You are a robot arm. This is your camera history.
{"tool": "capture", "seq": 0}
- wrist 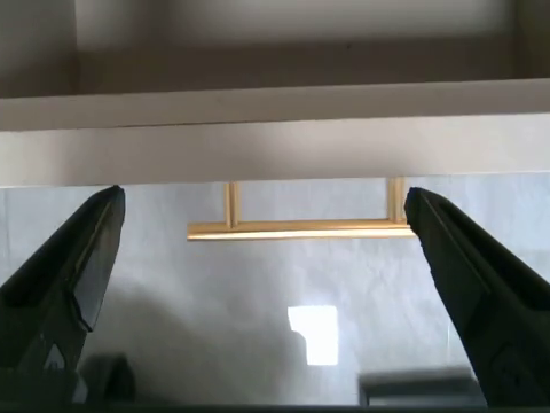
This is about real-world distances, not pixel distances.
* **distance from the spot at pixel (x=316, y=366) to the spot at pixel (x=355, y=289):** 7.2 cm
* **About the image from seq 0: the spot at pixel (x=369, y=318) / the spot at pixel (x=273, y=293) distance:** 8.0 cm
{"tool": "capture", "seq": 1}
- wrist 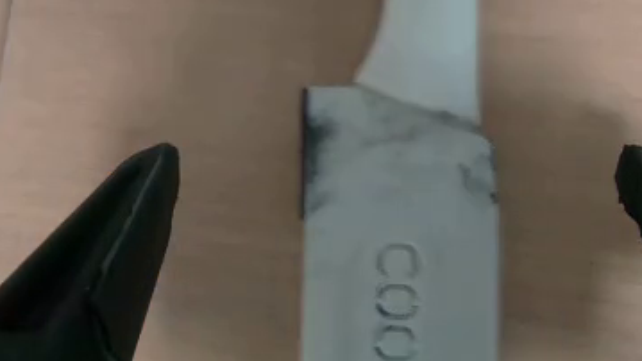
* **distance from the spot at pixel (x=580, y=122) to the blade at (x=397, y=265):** 5.8 cm
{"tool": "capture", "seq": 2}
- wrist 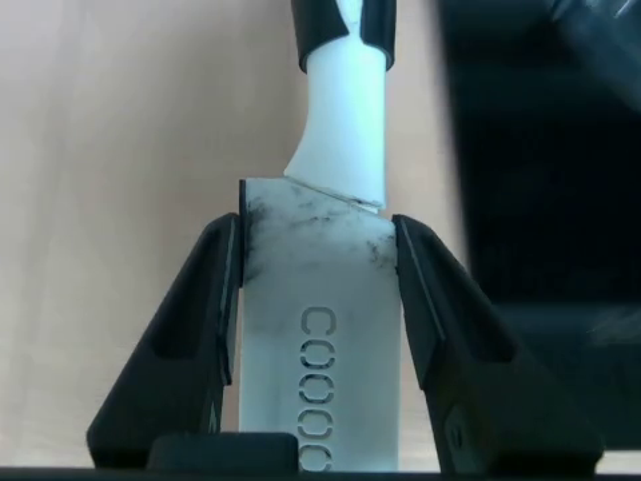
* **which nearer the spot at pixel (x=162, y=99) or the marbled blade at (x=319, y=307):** The marbled blade at (x=319, y=307)
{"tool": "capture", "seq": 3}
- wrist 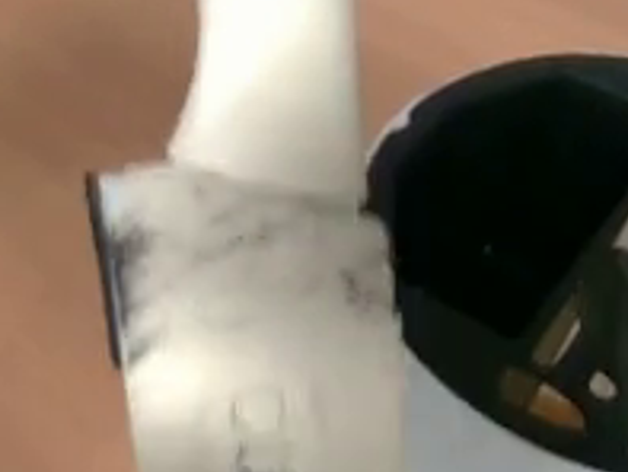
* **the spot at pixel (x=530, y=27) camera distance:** 65.1 cm
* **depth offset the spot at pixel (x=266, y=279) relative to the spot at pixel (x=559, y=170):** -17.6 cm
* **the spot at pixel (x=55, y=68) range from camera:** 61.2 cm
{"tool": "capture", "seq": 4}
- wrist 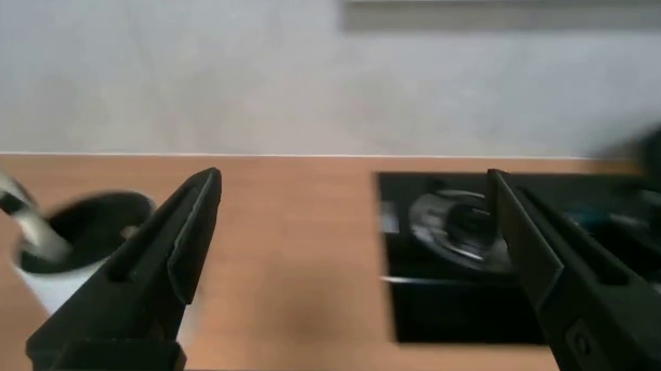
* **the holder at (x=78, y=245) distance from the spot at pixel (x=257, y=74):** 51.3 cm
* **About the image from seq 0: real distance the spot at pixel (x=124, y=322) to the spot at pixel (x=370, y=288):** 20.2 cm
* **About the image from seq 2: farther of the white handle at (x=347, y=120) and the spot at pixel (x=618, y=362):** The spot at pixel (x=618, y=362)
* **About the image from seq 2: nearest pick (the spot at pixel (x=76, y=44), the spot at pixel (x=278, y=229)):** The spot at pixel (x=278, y=229)
